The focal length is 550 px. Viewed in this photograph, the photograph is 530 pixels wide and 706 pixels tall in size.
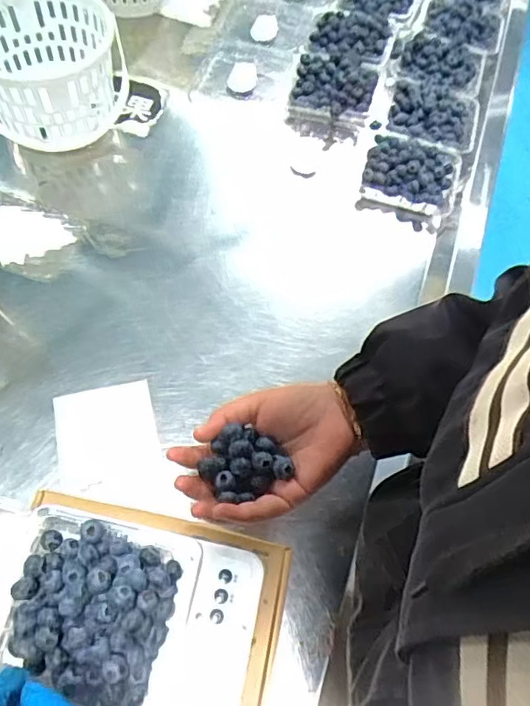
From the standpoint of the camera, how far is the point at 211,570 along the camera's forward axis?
1.381ft

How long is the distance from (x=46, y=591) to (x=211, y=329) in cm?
30.3

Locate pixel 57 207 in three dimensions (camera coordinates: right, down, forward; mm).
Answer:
(-317, -222, 820)

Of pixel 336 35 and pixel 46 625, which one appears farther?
pixel 336 35

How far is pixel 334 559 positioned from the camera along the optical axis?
0.50 m

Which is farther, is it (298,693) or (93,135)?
(93,135)

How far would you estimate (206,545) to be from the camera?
0.43 m

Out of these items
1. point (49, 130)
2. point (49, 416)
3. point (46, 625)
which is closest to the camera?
point (46, 625)

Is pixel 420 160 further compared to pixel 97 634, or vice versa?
pixel 420 160

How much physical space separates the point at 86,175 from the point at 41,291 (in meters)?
0.26

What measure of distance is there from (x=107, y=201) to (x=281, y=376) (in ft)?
1.52

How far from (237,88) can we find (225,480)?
2.119ft

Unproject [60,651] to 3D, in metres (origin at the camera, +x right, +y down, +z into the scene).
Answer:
(-0.132, 0.193, 0.350)

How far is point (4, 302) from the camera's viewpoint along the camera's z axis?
59.9cm

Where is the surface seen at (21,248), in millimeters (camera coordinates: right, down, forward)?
(-291, -124, 638)

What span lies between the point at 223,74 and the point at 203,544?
0.69m

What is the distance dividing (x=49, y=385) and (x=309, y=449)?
296mm

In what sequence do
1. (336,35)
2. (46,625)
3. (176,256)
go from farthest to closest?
(336,35), (176,256), (46,625)

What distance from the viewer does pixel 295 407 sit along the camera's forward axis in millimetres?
405

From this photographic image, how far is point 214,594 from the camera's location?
41.5 centimetres

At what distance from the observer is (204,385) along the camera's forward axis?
0.56 m

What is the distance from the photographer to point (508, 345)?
244mm

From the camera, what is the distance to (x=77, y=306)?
59.9 cm
